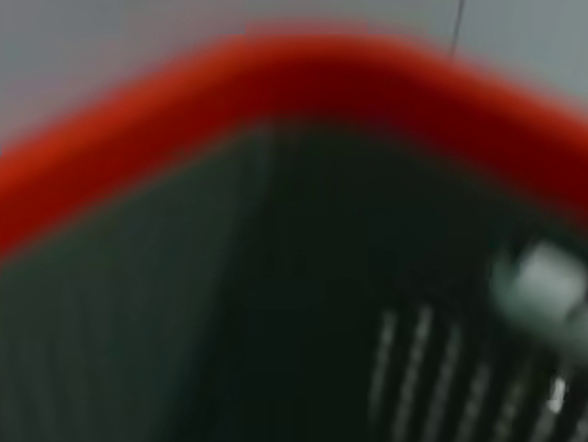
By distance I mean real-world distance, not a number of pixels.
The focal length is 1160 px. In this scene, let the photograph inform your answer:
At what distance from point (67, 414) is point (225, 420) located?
3.01 inches

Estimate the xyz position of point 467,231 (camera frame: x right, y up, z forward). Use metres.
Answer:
(0.043, -0.003, 0.291)

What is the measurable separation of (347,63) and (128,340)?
9.6 cm

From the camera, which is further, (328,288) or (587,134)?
(328,288)

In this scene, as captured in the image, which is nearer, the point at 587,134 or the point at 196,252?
the point at 587,134

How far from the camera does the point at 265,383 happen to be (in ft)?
1.193

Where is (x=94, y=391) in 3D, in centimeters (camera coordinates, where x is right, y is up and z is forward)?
(-5.5, -4.7, 31.4)

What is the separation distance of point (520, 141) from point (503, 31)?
14.7 centimetres

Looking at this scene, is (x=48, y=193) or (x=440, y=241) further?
(x=440, y=241)

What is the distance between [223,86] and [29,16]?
55mm

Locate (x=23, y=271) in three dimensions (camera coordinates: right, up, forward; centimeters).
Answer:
(-6.2, -1.2, 26.4)

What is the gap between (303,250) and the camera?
1.045ft

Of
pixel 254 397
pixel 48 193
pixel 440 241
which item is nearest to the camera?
pixel 48 193

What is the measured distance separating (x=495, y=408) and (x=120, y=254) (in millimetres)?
117

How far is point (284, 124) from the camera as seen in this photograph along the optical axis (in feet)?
0.960

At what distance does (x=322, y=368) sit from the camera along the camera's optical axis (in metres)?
0.355

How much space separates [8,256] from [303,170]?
0.266 feet

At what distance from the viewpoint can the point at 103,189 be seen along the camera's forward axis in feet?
0.881

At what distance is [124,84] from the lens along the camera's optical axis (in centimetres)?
27.0

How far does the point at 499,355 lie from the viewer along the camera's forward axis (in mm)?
314

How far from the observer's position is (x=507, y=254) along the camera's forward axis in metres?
0.286

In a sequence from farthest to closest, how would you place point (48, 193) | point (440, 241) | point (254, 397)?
point (254, 397) → point (440, 241) → point (48, 193)

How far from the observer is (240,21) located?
28.9cm
